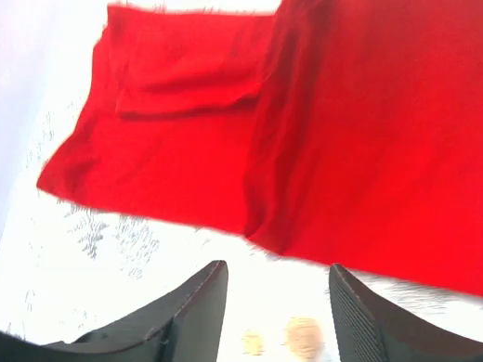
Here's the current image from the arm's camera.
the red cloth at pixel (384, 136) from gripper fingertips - 0.151 m
